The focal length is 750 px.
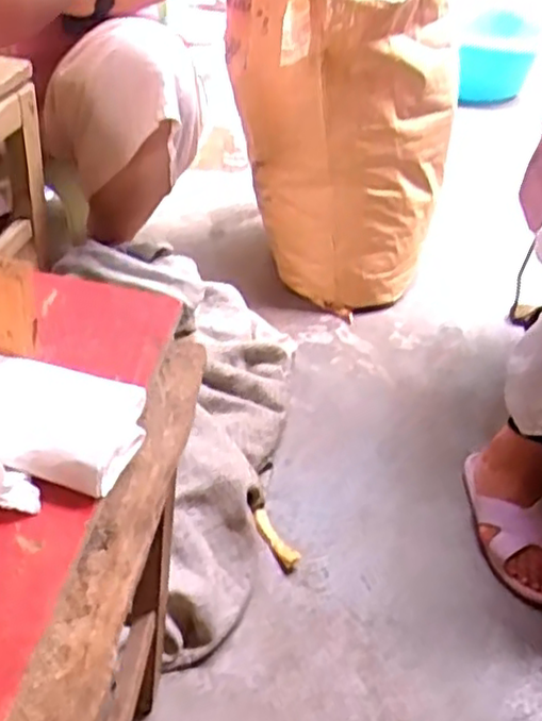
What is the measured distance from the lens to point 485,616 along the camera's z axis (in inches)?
34.46

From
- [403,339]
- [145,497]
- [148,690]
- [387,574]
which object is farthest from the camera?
[403,339]

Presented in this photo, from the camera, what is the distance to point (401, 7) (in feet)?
3.510

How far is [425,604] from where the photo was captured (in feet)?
2.872

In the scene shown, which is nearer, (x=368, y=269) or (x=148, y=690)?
(x=148, y=690)

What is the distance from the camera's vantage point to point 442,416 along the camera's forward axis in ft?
3.693

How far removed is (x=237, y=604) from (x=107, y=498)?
0.467 m

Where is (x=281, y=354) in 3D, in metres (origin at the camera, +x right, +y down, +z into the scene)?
(0.015, -0.009, 1.101)

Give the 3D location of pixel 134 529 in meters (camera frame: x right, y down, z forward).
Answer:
(-0.071, 0.088, 0.396)

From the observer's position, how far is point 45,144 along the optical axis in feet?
3.522

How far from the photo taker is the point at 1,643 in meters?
0.326

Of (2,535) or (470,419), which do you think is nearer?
(2,535)

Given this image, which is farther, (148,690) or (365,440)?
(365,440)

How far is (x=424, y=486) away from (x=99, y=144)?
654 millimetres

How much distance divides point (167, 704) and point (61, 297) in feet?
1.495

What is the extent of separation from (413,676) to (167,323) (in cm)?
51.1

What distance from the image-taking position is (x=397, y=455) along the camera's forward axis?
41.75 inches

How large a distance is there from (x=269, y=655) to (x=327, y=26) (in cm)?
85.3

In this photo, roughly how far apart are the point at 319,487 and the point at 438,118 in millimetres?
611

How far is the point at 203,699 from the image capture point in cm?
76.7

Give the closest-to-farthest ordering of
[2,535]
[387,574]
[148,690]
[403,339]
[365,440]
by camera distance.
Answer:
1. [2,535]
2. [148,690]
3. [387,574]
4. [365,440]
5. [403,339]

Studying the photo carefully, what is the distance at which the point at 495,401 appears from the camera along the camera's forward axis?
1.140 metres

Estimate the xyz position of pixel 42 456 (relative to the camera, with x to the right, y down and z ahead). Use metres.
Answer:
(-0.118, 0.050, 0.387)
